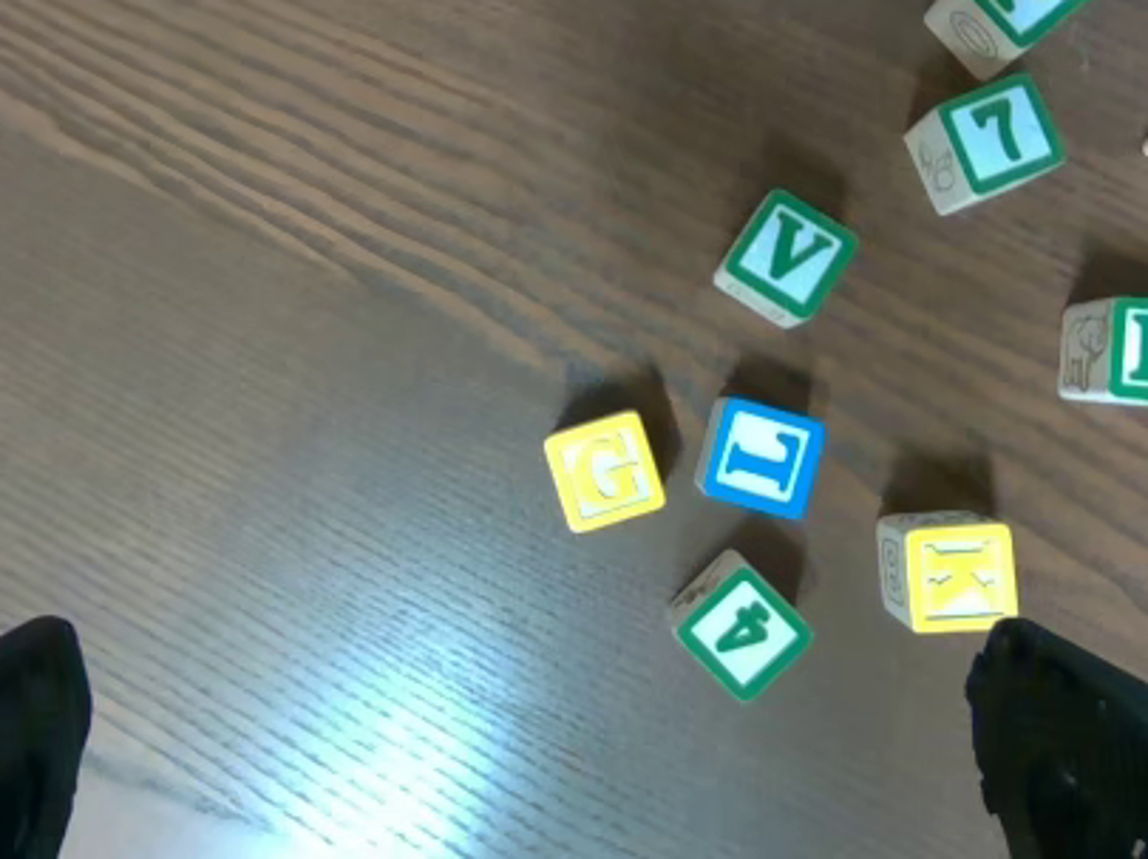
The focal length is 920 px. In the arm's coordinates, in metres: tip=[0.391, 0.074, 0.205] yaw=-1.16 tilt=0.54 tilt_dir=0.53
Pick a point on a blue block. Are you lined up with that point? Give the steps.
Blue block: at (761, 452)
Spot straight below the gripper: (557, 509)
Error right in the picture ~ 0.060 m
Error up in the picture ~ 0.018 m
Picture right, in the arm's axes = (cos(yaw), sin(yaw)) = (cos(-1.16), sin(-1.16)) = (0.399, -0.917)
Picture up, in the arm's axes = (-sin(yaw), cos(yaw)) = (0.917, 0.399)
Move = error right * picture right + error up * picture up = 0.060 * (0.399, -0.917) + 0.018 * (0.917, 0.399) = (0.040, -0.048) m
Goal = tip + move = (0.391, 0.074) + (0.040, -0.048) = (0.431, 0.026) m
Length of the move = sqrt(0.040**2 + (-0.048)**2) = 0.062 m
Lined up (within 0.02 m)? 0.062 >= 0.02, so no
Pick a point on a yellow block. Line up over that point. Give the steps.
Yellow block: at (599, 452)
Spot straight below the gripper: (557, 509)
Error right in the picture ~ 0.013 m
Error up in the picture ~ 0.017 m
Picture right, in the arm's axes = (cos(yaw), sin(yaw)) = (cos(-1.16), sin(-1.16)) = (0.399, -0.917)
Picture up, in the arm's axes = (-sin(yaw), cos(yaw)) = (0.917, 0.399)
Move = error right * picture right + error up * picture up = 0.013 * (0.399, -0.917) + 0.017 * (0.917, 0.399) = (0.021, -0.005) m
Goal = tip + move = (0.391, 0.074) + (0.021, -0.005) = (0.412, 0.069) m
Length of the move = sqrt(0.021**2 + (-0.005)**2) = 0.022 m
Lined up already (within 0.02 m)? 0.022 >= 0.02, so no
